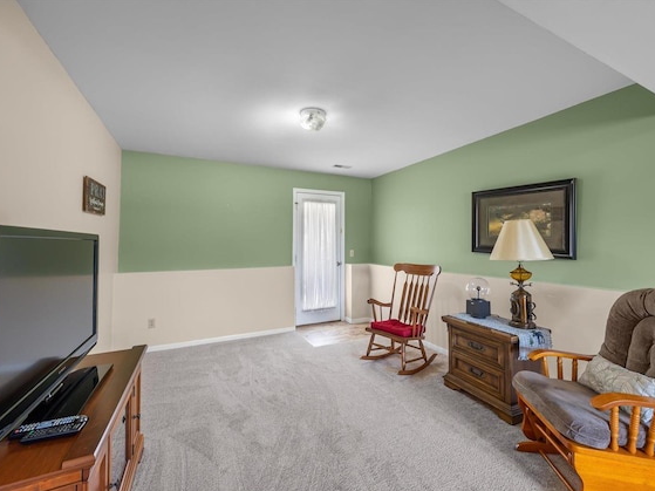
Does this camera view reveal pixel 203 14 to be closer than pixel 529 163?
Yes

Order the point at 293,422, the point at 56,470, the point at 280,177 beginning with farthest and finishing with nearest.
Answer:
the point at 280,177 → the point at 293,422 → the point at 56,470

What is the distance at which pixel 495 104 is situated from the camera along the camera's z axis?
2417 mm

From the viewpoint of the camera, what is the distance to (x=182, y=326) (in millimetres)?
3947

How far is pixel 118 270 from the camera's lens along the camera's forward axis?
3.73m

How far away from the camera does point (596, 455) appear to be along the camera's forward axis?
4.58ft

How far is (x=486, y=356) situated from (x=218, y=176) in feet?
12.0

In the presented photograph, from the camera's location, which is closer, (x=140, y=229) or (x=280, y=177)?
(x=140, y=229)

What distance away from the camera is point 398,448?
1.94m

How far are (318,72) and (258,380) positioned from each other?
260 centimetres

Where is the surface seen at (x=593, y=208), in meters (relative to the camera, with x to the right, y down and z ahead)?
(2.03, -0.28, 2.31)

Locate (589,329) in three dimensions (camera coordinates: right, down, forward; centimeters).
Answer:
(196, 63, 226)

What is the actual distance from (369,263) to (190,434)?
3.64m

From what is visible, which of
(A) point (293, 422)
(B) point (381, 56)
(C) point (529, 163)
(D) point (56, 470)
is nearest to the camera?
(D) point (56, 470)

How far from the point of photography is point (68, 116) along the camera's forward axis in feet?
6.91

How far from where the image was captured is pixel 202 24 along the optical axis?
1615mm

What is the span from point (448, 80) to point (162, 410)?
3.16 m

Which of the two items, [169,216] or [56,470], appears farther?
[169,216]

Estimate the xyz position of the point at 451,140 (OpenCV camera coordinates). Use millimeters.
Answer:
(1306, -1103, 3244)

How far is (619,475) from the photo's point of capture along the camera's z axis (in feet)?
4.57

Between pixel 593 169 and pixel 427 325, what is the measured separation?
2.35 m

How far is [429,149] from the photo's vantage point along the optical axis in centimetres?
358

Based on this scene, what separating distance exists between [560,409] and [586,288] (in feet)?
3.99
